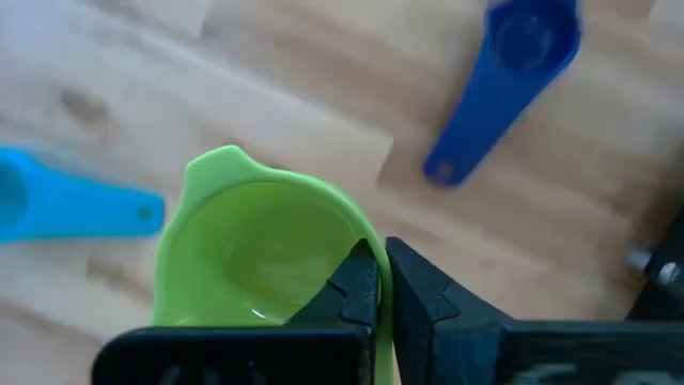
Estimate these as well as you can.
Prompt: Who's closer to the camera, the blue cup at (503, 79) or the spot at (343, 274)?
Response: Looks like the spot at (343, 274).

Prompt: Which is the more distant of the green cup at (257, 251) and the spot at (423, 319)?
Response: The green cup at (257, 251), it's more distant.

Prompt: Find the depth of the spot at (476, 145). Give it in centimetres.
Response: That's 21.7 centimetres.

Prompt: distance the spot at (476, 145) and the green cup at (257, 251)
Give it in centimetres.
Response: Close to 15.5 centimetres.

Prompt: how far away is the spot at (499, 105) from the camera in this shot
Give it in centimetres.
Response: I'd say 20.8 centimetres.

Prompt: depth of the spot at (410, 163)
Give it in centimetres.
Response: Roughly 23.4 centimetres.

